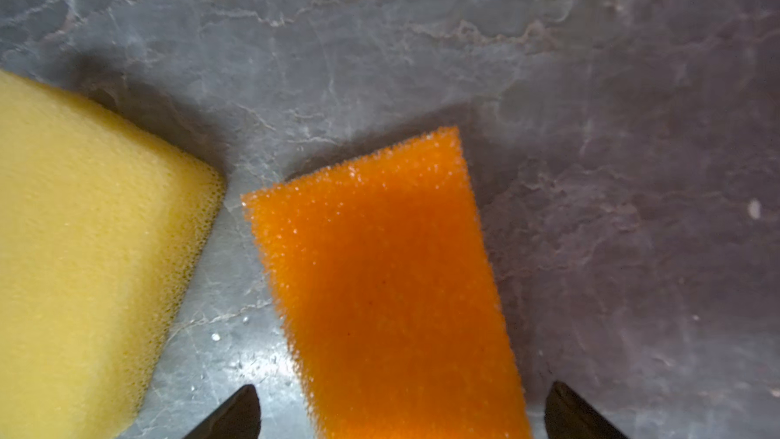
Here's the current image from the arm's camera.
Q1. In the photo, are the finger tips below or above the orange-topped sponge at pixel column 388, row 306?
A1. below

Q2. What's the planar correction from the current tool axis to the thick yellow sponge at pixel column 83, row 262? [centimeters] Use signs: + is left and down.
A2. 10, -4

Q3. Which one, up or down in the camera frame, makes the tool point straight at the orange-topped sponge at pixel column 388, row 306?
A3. up

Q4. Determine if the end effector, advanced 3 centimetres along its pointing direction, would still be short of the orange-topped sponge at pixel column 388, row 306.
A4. no

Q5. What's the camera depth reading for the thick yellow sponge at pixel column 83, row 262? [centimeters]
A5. 9

